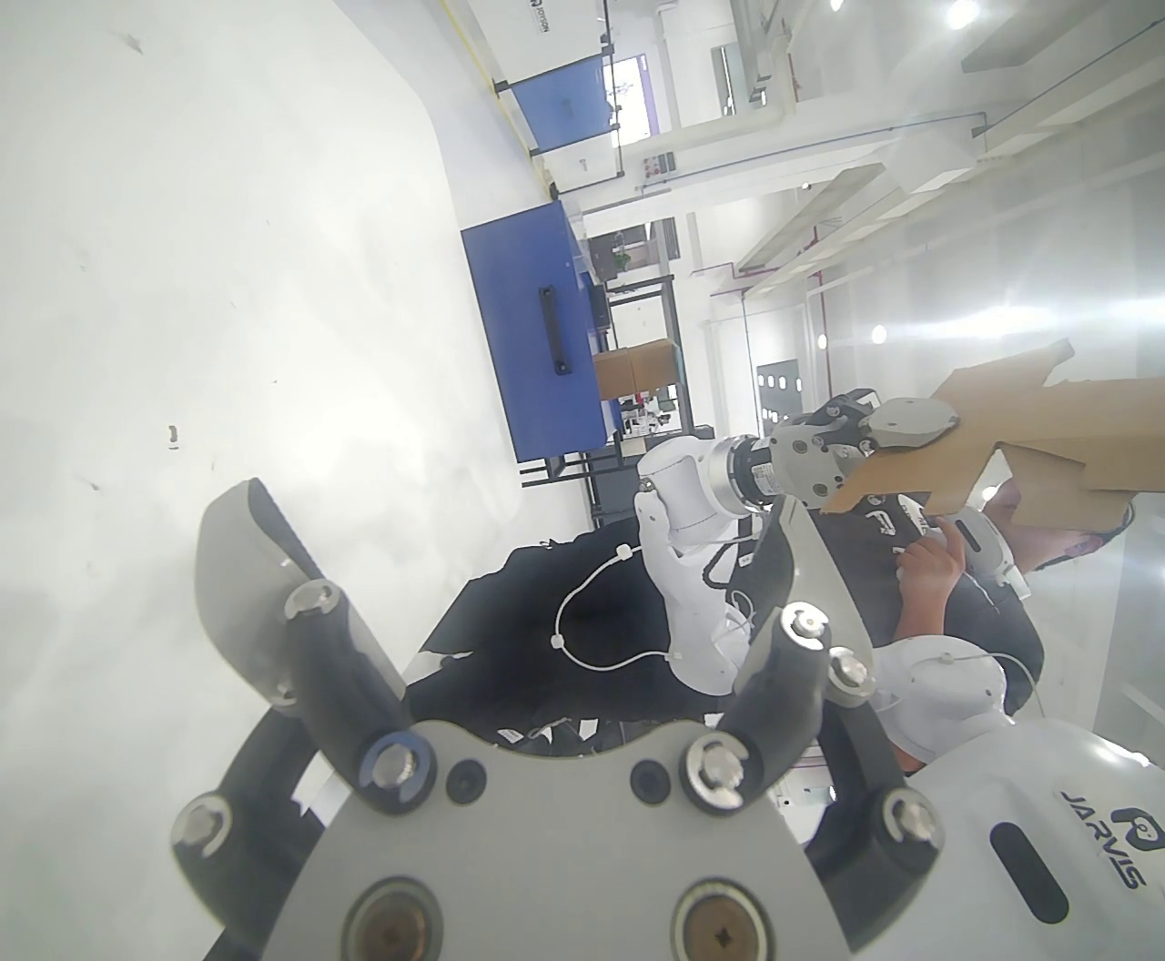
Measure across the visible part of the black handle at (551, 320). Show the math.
Physical span: about 14.0 cm
Opposite edges: (544, 286), (563, 374)
Span in the image = sqrt((563 - 544)^2 + (374 - 286)^2) = 90 px
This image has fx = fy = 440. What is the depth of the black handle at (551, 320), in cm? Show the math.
Distance from the camera = focal length * physical span / span in the image = 440 * 14.0 / 90 = 68.4 cm
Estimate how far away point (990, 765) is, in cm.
32.5
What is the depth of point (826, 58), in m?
4.819
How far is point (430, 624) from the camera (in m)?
0.385
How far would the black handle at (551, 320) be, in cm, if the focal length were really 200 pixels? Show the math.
Distance from the camera = focal length * physical span / span in the image = 200 * 14.0 / 90 = 31.1 cm
